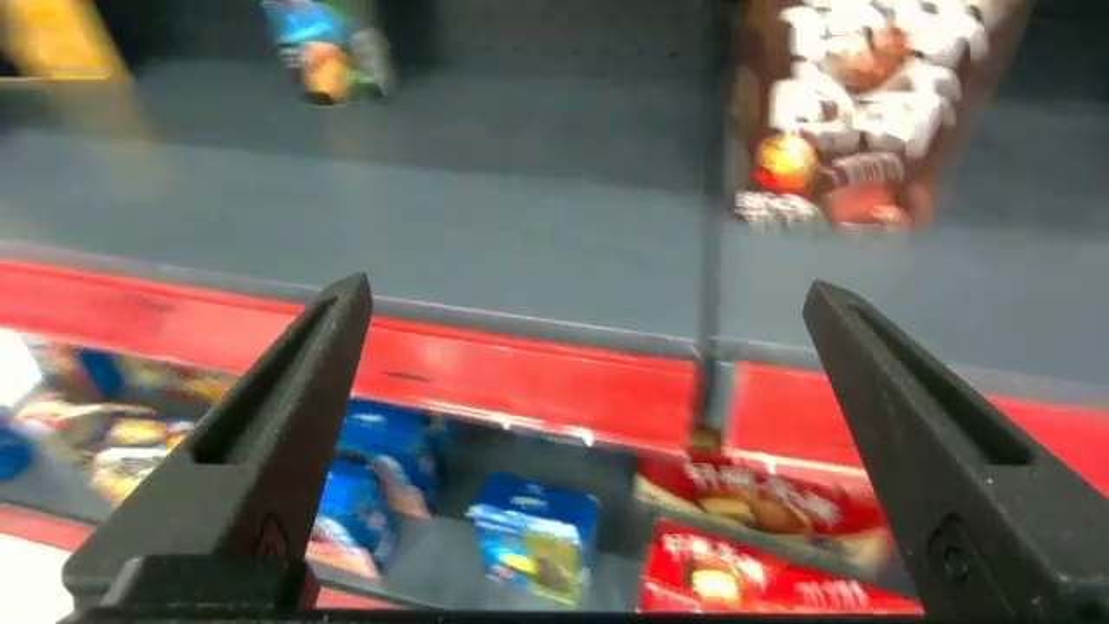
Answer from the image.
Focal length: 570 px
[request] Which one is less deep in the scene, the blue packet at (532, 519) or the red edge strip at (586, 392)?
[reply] Looks like the red edge strip.
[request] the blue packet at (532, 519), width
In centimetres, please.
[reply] It's about 10.7 cm across.
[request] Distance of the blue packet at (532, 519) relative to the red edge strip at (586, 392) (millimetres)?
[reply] Somewhere around 254 mm.
